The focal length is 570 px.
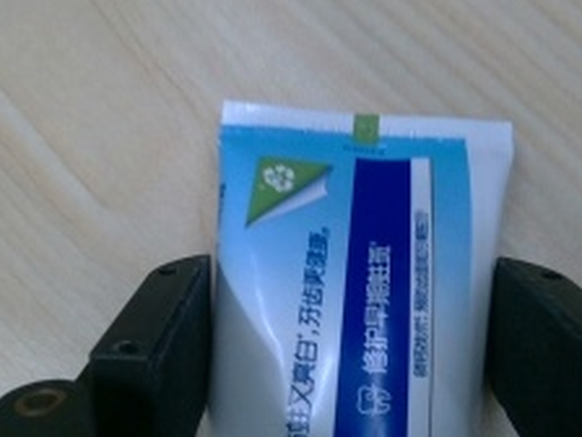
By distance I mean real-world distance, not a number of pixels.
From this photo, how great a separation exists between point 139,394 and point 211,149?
0.221 ft

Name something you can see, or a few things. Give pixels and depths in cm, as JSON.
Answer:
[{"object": "blue-and-white toothpaste tube", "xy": [357, 243], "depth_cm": 10.1}]

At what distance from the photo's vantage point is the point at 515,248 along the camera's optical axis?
11.6cm

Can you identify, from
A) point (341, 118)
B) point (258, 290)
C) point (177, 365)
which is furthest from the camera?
point (341, 118)

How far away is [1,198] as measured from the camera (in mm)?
121

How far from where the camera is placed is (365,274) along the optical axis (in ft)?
0.32

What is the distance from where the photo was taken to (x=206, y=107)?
12.7cm

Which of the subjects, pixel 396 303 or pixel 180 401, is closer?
pixel 180 401

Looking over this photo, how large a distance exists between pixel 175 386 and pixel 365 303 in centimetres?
3.7

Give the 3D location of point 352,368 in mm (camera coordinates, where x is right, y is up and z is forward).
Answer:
(10, -25, 93)

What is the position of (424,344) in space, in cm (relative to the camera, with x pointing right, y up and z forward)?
(2.3, -2.2, 9.6)

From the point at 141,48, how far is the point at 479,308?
94 mm

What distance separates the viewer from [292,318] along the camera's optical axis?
9.7 cm

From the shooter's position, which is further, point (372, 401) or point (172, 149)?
point (172, 149)

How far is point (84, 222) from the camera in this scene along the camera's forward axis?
0.390 feet

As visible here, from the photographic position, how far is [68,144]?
0.12m

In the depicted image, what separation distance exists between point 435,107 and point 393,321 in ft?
0.18

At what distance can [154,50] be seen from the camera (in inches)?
5.16
